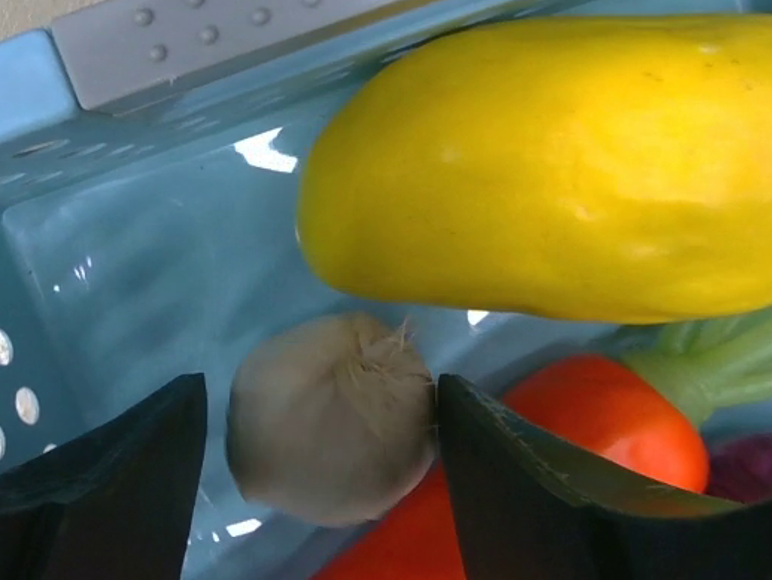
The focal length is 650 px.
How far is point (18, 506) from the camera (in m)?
0.067
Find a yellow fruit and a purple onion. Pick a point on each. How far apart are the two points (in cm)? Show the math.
Yellow fruit: pixel (632, 170), depth ≈ 10.3 cm
Purple onion: pixel (763, 464), depth ≈ 14.5 cm
Difference in the image plane ≈ 8.0 cm
Depth difference = 14.5 - 10.3 = 4.2 cm
Straight-line distance = √(difference in the image plane² + depth difference²) = √(8.0² + 4.2²) = 9.0 cm
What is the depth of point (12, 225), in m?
0.157
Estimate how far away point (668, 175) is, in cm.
10.3
